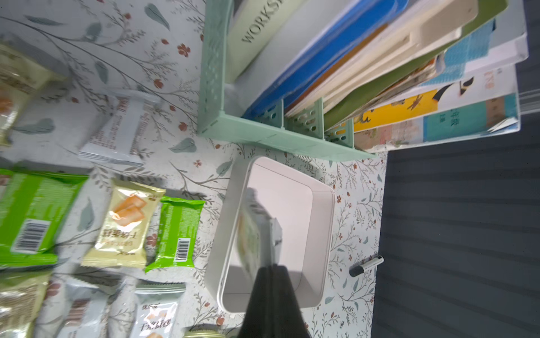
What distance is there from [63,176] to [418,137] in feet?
1.449

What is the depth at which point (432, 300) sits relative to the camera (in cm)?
46.2

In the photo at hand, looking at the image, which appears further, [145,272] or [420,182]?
[420,182]

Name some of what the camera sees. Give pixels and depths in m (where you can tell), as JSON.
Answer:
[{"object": "storage box", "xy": [322, 234], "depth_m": 0.342}, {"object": "whitish packet", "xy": [253, 231]}]

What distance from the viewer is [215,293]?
21.9cm

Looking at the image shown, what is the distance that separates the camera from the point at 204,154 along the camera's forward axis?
10.57 inches

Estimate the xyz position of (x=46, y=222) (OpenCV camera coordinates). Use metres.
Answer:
(-0.198, 0.045, 0.168)

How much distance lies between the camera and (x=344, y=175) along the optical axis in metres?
0.458

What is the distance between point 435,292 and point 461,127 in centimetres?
42.2

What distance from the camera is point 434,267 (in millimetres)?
479

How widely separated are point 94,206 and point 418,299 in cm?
68.8

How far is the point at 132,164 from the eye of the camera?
21.1cm

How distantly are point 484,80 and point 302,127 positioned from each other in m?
0.234

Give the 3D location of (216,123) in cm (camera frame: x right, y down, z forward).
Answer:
(-5.9, -4.8, 21.1)

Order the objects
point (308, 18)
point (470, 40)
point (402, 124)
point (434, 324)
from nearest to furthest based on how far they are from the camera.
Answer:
point (308, 18), point (470, 40), point (402, 124), point (434, 324)

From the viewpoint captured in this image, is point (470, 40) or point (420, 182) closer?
point (470, 40)

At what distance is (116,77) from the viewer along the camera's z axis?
21.7 centimetres

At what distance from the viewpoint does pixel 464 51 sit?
18.2cm
